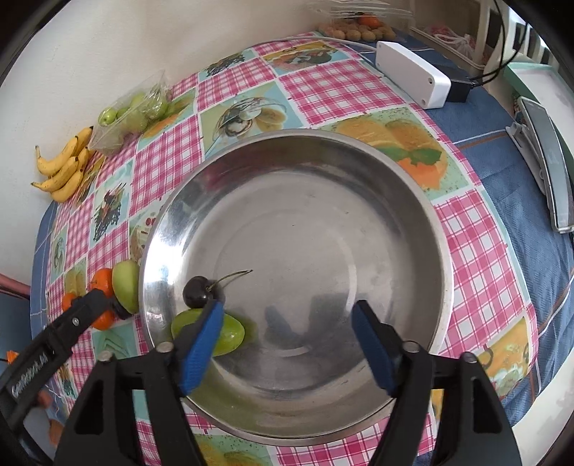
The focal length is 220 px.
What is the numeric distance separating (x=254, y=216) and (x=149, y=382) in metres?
0.151

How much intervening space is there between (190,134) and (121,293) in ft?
0.692

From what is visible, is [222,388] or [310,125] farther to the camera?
[310,125]

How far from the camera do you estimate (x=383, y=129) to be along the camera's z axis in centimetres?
18.1

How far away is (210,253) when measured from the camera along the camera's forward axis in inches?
7.23

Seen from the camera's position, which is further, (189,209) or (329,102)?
(329,102)

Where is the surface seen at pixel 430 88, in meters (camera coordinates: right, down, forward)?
(0.153, -0.169, 0.149)

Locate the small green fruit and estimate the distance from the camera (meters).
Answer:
(229, 334), 0.137 meters

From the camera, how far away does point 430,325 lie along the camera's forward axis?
0.104 m

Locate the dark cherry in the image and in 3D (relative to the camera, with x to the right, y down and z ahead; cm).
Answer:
(197, 291), at (-6.9, 3.5, 15.9)

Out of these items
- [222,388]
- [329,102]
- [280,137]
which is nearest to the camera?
[222,388]

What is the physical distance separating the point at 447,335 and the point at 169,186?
1.007ft

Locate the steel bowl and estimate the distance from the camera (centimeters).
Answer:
(412,201), 12.8 centimeters

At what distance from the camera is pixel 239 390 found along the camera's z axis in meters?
0.141

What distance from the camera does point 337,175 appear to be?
0.551 ft

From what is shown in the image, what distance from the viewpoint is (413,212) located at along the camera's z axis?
0.128 meters

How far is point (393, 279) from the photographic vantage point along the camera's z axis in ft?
0.465

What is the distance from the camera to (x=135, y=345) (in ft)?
0.582

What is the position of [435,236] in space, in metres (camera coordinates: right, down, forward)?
(0.093, -0.006, 0.114)

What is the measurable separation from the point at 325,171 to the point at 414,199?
0.076 meters
